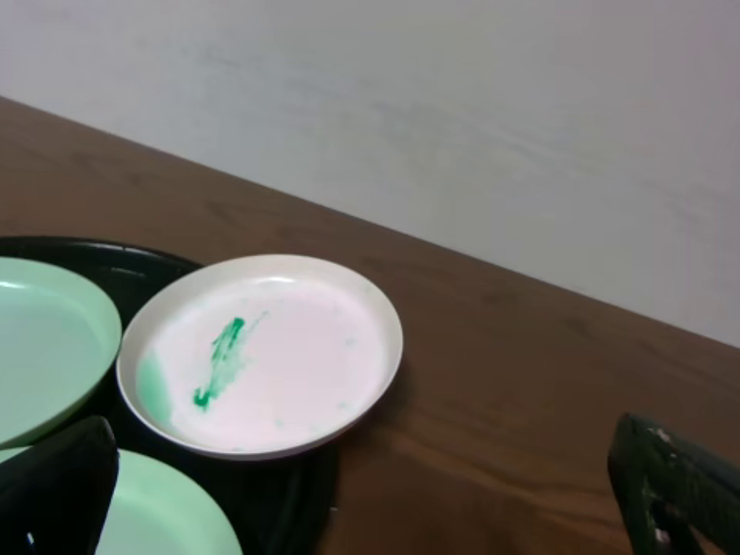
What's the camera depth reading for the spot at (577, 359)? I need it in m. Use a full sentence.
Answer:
In this image, the depth of the spot at (577, 359) is roughly 0.468 m.
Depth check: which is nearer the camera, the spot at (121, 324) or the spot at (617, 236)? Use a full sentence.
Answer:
Of the spot at (121, 324) and the spot at (617, 236), the lower depth value goes to the spot at (121, 324).
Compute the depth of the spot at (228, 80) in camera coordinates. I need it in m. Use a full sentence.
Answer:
From the viewpoint of this photo, the spot at (228, 80) is 0.603 m away.
